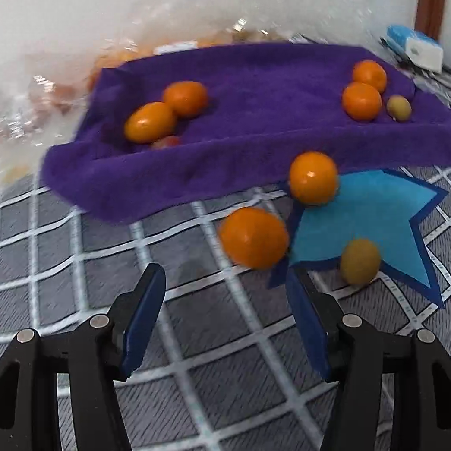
<question>Which is nearer to us in this shot, the purple towel seen at (275, 107) or the grey checked cloth seen at (225, 386)?
[A] the purple towel
[B] the grey checked cloth</question>
<answer>B</answer>
<question>Edge to edge, how wide is the smooth orange fruit seen at (253, 238)?
[A] 2 cm
[B] 4 cm</question>
<answer>B</answer>
<question>How far away from the viewer does the smooth orange fruit seen at (253, 238) sit?
[A] 13 cm
[B] 22 cm</question>
<answer>A</answer>
